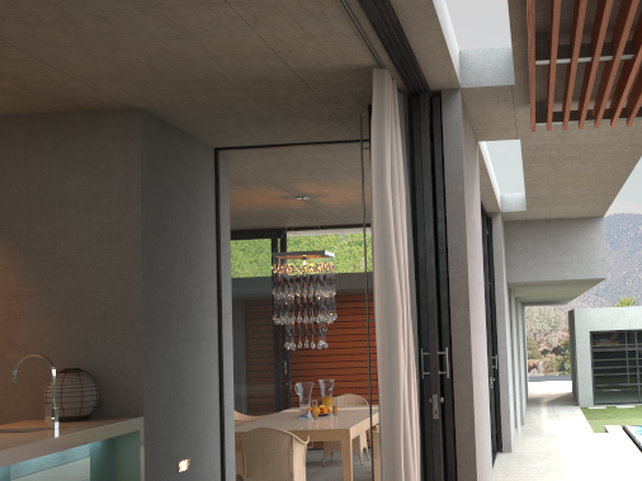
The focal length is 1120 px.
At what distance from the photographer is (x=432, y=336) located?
699 centimetres

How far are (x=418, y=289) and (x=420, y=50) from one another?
6.00 ft

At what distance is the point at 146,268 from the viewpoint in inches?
301

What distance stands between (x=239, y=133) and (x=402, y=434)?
10.4ft

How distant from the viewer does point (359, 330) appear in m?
20.1

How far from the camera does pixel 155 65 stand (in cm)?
648

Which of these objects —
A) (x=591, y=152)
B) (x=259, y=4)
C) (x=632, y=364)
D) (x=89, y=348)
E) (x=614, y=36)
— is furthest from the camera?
(x=632, y=364)

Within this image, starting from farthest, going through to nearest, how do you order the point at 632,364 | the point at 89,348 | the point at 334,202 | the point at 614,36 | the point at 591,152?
the point at 632,364 > the point at 334,202 > the point at 591,152 > the point at 89,348 > the point at 614,36

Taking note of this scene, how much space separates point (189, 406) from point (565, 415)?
21412mm

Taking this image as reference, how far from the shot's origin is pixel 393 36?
5805 millimetres

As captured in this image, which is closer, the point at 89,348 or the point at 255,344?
the point at 89,348

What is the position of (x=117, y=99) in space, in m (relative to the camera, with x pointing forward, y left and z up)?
(7.39, 1.31, 0.91)

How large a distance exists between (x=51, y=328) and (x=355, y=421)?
15.4 ft

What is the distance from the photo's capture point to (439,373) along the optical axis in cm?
701

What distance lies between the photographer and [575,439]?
641 inches

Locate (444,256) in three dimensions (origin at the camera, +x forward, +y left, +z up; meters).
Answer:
(7.20, -0.80, -0.11)

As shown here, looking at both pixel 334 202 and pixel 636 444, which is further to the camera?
pixel 636 444

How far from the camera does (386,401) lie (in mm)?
6424

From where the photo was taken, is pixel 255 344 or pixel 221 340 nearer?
pixel 221 340

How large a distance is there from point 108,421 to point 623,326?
86.3ft

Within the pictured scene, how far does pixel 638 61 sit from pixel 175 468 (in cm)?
436

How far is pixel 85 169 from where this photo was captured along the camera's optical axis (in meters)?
7.69

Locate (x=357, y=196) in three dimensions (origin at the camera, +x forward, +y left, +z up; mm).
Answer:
(12999, -423, 515)
